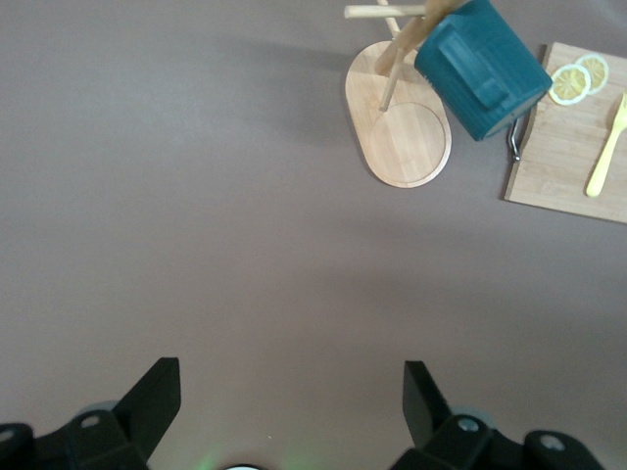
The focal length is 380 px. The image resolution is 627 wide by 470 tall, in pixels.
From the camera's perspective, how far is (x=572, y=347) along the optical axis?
0.68 meters

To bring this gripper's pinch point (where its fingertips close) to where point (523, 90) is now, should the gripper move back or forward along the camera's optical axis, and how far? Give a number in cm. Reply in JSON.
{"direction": "forward", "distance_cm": 14.2}

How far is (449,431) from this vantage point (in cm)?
10.4

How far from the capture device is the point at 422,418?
123mm

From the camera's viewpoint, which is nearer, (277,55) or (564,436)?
(564,436)

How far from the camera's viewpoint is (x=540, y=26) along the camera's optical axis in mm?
561

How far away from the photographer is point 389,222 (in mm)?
611

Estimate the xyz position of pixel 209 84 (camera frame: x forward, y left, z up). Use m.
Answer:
(0.553, 0.157, 0.226)

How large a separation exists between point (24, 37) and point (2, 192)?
225 millimetres

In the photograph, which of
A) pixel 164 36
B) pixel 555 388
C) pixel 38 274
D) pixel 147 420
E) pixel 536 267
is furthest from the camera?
pixel 555 388

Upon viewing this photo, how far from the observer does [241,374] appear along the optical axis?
0.65m

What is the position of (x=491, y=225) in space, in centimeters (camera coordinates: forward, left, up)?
(62.2, -28.7, 2.2)

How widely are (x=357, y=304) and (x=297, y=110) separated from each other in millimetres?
324

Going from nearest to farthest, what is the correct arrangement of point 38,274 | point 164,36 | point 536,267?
point 164,36 < point 38,274 < point 536,267

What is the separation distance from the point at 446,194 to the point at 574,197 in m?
0.21

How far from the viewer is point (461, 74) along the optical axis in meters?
0.31

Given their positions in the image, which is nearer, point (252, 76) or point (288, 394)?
point (252, 76)

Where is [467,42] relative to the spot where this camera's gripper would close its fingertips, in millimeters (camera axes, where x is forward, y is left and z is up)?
(144, -134, 223)

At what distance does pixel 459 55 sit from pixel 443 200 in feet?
1.07

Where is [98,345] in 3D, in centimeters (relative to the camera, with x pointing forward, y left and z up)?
(62.6, 36.2, -17.6)

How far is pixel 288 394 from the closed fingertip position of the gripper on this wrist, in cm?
54.3

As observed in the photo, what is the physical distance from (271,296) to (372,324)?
0.583ft

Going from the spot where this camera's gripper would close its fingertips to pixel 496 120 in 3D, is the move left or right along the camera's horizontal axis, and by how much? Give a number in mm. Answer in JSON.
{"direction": "right", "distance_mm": 162}

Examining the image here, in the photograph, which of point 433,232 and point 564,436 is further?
point 433,232

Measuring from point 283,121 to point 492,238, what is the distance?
1.270ft

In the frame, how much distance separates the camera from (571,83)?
1.841 ft

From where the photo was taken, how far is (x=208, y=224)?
1.954 ft
